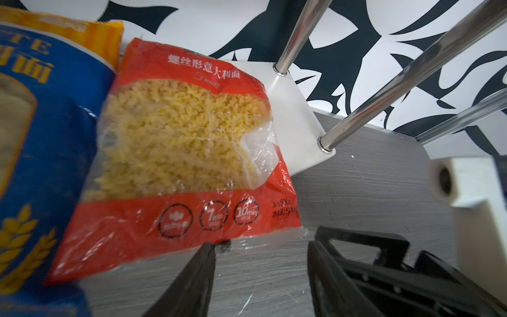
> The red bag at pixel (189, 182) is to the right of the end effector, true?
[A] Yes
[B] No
[B]
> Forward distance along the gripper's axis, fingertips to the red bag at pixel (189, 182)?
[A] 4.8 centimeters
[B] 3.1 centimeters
[A]
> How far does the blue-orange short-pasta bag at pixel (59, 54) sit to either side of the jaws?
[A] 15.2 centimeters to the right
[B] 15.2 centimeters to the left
[B]
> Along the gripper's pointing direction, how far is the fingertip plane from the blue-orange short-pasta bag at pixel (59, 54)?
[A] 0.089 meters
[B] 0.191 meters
[A]
